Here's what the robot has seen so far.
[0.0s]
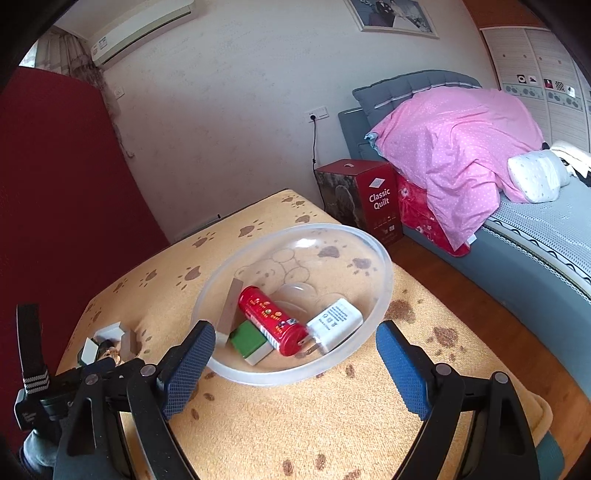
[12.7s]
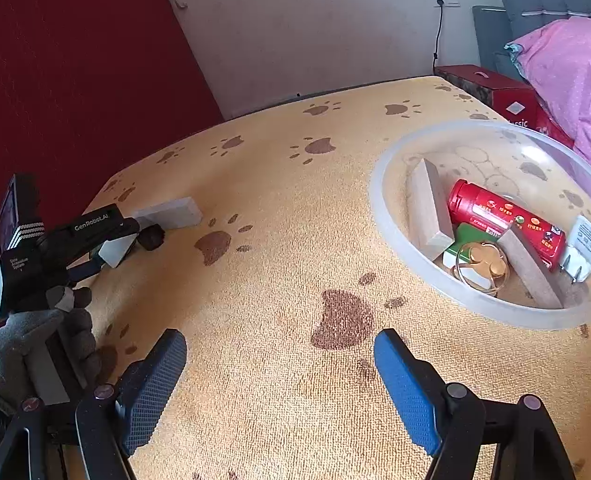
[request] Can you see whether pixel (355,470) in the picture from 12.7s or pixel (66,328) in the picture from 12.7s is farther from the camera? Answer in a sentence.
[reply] My answer is pixel (66,328) in the picture from 12.7s.
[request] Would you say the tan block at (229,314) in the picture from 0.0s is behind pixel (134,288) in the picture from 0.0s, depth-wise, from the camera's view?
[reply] No.
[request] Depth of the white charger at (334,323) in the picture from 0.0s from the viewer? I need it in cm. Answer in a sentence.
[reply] The white charger at (334,323) in the picture from 0.0s sits about 18.8 cm away.
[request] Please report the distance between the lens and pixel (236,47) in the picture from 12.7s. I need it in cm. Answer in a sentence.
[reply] It's 127.7 cm away.
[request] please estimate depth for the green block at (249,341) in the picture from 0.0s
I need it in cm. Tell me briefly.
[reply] Close to 20.3 cm.
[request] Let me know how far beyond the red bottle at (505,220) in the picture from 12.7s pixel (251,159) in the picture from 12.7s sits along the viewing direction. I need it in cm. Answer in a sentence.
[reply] That's about 22.0 cm.
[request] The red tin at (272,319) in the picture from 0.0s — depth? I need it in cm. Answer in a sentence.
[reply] The camera is 20.1 cm from the red tin at (272,319) in the picture from 0.0s.
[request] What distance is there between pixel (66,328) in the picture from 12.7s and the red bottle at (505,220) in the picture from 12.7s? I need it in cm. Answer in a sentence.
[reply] My estimate is 32.5 cm.
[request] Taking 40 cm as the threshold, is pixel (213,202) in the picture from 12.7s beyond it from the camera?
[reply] No.
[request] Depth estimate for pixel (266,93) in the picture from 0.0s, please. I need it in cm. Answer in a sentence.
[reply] Its depth is about 126.8 cm.
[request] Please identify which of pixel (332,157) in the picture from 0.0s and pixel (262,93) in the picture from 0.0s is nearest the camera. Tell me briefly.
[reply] Pixel (262,93) in the picture from 0.0s, I think.
